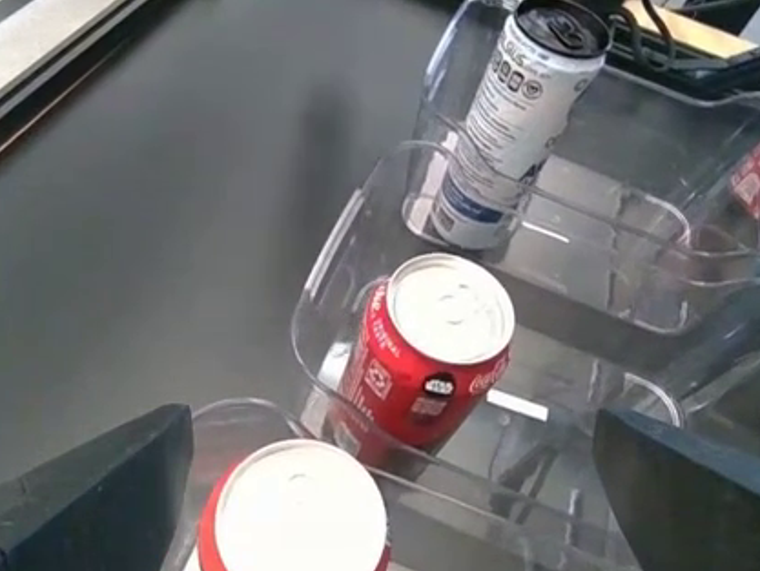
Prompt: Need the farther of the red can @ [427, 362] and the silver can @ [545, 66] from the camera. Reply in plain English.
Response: Comparing how far the red can @ [427, 362] and the silver can @ [545, 66] are from the camera, the farther is the silver can.

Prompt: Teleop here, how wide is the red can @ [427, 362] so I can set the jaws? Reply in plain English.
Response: The red can @ [427, 362] measures 8.0 cm across.

